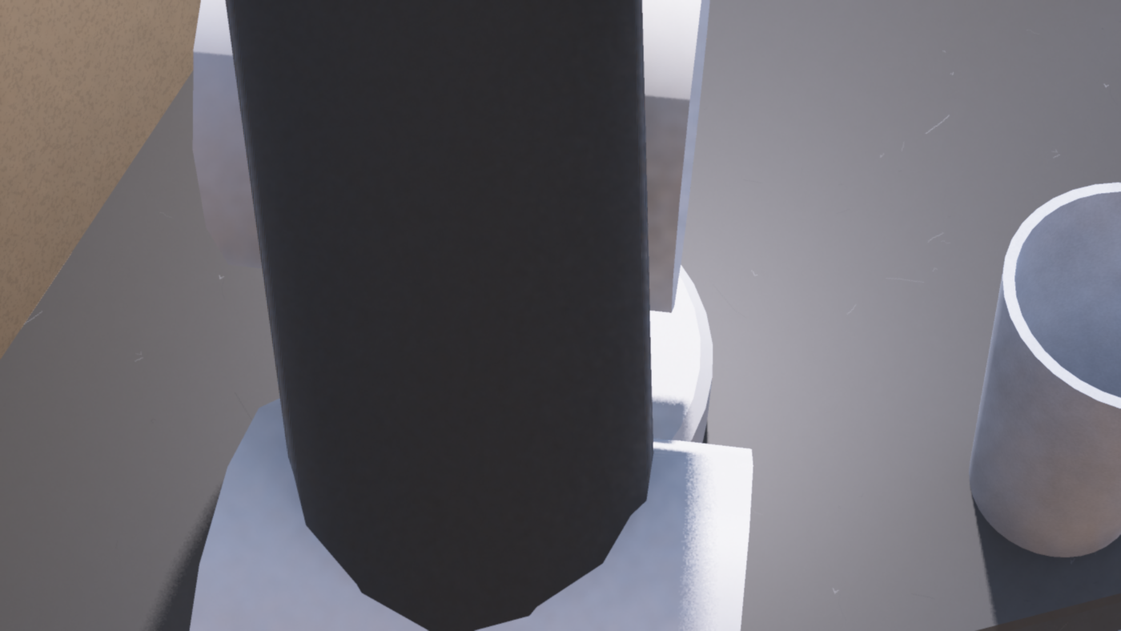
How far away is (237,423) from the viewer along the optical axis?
1.746ft

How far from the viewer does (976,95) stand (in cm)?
60.3

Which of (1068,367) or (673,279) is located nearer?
(673,279)

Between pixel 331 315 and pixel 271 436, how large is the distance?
0.205ft

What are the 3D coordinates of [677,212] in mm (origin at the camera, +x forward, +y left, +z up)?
(361, -25, 22)

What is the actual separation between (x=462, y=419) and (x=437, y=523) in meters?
0.023

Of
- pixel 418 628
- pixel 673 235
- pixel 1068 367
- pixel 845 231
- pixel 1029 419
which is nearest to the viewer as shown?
pixel 418 628

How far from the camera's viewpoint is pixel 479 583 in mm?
322

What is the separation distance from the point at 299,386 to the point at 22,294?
0.263 meters

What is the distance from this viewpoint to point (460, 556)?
0.319 m

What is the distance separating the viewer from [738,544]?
1.093 feet

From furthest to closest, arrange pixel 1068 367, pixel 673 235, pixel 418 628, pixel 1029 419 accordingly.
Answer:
pixel 1068 367
pixel 1029 419
pixel 673 235
pixel 418 628

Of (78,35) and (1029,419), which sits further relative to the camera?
(78,35)

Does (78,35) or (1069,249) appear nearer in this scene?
(1069,249)

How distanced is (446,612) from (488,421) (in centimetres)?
4.4

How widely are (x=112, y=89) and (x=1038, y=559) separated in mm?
340

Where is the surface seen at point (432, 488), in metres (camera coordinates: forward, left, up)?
(0.312, 0.024, -0.033)

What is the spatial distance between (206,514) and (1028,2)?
0.359m

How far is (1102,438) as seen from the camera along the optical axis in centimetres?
42.6

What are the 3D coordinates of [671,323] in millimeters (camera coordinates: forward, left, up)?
(509, -34, -2)

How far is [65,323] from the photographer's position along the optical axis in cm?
55.4

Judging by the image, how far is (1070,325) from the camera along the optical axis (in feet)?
1.608

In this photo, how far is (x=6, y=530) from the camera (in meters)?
0.512
